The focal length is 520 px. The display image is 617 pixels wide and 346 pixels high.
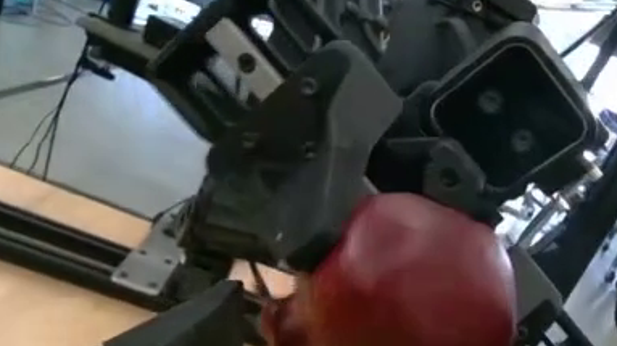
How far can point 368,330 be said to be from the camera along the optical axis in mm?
90

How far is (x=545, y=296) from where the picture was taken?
157mm

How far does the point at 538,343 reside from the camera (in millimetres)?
183

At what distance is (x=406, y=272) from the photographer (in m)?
0.091

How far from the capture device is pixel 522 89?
0.176 meters

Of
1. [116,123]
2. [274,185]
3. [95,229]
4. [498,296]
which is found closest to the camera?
[498,296]

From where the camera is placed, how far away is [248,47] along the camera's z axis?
0.558ft

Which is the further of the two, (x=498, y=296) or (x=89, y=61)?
(x=89, y=61)

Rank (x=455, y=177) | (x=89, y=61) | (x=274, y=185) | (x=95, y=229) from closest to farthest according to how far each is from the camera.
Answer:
(x=274, y=185) < (x=455, y=177) < (x=95, y=229) < (x=89, y=61)

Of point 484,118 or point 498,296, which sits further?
point 484,118

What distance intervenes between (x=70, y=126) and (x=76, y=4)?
2.946 m

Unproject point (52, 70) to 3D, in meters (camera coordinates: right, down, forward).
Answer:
(-1.682, -0.678, 3.777)

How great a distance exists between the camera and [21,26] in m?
4.408

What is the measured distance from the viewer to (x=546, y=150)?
0.586 feet

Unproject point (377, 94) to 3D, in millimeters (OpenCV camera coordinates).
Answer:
(21, -23, 153)

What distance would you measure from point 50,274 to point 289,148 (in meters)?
0.496

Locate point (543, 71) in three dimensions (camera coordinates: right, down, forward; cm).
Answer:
(8.1, -3.5, 17.2)

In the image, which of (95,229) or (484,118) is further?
(95,229)

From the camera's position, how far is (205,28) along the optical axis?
0.171 m

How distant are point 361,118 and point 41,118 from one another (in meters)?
3.218

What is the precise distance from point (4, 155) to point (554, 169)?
272.8 centimetres

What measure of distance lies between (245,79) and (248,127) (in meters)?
0.019

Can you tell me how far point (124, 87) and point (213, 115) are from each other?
410.3 centimetres
